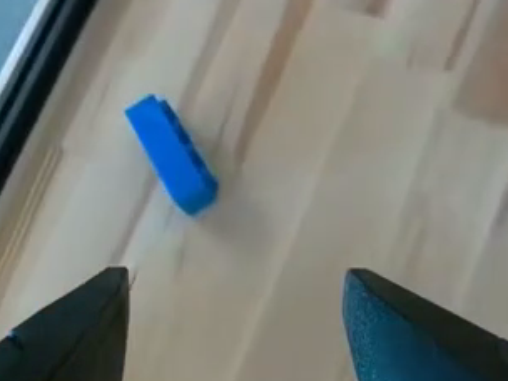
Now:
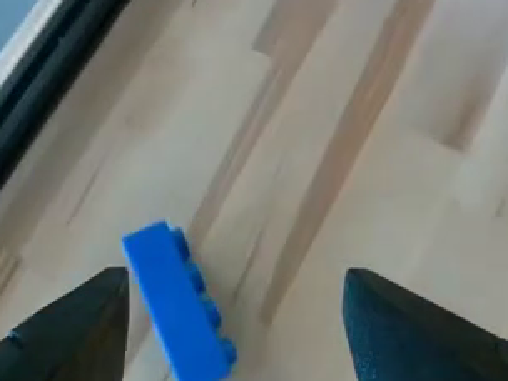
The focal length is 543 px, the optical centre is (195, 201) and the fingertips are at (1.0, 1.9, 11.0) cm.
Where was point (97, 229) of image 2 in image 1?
[114, 123]
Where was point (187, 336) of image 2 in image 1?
[180, 176]
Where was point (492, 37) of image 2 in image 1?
out of view
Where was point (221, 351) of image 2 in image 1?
[205, 184]
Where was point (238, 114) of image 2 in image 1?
[207, 19]
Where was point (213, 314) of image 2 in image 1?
[196, 158]
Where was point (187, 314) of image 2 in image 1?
[178, 161]
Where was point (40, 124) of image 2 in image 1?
[64, 59]
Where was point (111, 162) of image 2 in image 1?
[118, 73]
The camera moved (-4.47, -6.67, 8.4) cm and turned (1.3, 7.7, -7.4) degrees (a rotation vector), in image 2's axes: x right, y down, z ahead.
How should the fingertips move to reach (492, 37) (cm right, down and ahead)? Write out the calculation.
Same point in image 1: out of view, so can't triangulate
Depth ~ 26.4 cm
Right of the camera ~ 14.6 cm
Down from the camera ~ -8.1 cm
From the fingertips = (right, down, depth) - fingertips = (14.6, -8.1, 26.4) - (1.0, 1.9, 11.0) = (13.6, -10.0, 15.4) cm
Is that point where the fingertips would close? no
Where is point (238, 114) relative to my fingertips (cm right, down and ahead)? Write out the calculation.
Same point in image 1: (207, 19)
Lens distortion: small
With the camera's turn undone = (207, 19) rotated by (-1.3, -7.7, 7.4) degrees = (157, 30)
Shift in y = 30 - 114 = -84 px
Pixels from centre = 30 - 201 = -171 px
Depth = (focal length * move down - pixels from centre * move ahead) / shift = (543 * (-6.67) - (-171) * 8.4) / (-84) = (-3621.81 - (-1436.4)) / (-84) = -2185.41 / (-84) = 26.0 cm
Right of the camera = (x - centre x) * depth / focal length = (238 - 195) * 26.0 / 543 = 2.1 cm
Down from the camera = (y - centre y) * depth / focal length = (114 - 201) * 26.0 / 543 = -4.2 cm
From the fingertips = (right, down, depth) - fingertips = (2.1, -4.2, 26.0) - (1.0, 1.9, 11.0) = (1.1, -6.1, 15.0) cm
Is that point where the fingertips would close? no
